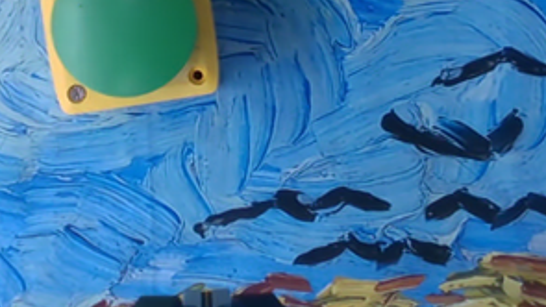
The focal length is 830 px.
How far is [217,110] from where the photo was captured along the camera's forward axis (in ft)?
1.40

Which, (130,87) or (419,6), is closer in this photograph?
(130,87)

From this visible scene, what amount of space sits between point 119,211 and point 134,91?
0.320 feet

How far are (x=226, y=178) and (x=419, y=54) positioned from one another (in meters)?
0.12

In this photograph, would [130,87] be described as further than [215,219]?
No

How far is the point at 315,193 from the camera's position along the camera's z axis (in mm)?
432

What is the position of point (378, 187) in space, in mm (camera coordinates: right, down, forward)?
(54, 17, 434)

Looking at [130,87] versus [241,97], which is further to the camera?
[241,97]

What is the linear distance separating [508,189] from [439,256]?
1.92 inches

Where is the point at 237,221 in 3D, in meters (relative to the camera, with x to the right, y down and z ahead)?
(-0.018, 0.034, 0.431)

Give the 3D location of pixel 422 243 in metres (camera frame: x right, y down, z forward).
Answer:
(0.076, 0.045, 0.438)

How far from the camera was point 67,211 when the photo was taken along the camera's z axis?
1.393 feet

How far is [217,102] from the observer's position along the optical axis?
42.5 centimetres

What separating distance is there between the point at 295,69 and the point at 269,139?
0.04 m

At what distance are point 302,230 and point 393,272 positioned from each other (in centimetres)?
5.1

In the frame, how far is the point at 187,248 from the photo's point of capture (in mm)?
430

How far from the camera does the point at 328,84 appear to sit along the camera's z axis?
42.8 cm

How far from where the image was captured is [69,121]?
16.57 inches

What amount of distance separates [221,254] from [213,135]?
0.198ft

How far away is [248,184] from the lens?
0.43 m

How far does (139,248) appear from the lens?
429 mm
